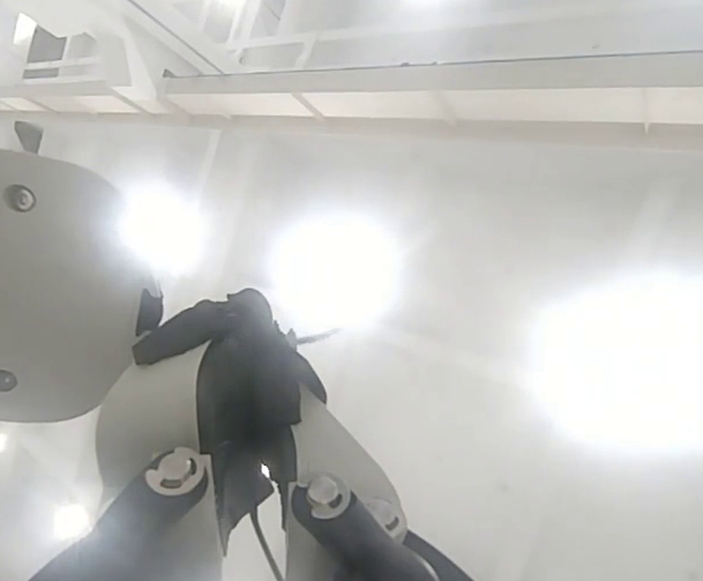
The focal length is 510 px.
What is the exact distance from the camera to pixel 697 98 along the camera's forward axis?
14.014 ft

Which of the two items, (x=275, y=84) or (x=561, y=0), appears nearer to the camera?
(x=561, y=0)

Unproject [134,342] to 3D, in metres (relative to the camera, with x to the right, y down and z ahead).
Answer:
(-0.049, 0.012, 0.106)

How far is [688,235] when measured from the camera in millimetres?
4488

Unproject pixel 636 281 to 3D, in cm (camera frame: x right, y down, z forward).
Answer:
(212.9, 0.0, 451.2)

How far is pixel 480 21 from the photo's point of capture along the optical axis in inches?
180.84

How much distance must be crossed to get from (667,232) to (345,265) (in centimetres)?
252.4

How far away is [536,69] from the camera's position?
446.3 centimetres

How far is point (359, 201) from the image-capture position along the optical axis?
17.143ft

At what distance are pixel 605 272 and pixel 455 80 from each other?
1925 mm

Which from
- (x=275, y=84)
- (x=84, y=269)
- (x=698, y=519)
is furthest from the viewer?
(x=275, y=84)

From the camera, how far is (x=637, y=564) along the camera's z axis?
4361mm

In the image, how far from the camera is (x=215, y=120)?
6.12m

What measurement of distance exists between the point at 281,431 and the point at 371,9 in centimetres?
524.4

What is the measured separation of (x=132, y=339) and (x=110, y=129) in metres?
7.03

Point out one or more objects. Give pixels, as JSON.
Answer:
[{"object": "zip tie", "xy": [268, 565]}]

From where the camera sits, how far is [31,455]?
4.84 metres

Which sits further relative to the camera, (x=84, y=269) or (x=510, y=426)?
(x=510, y=426)
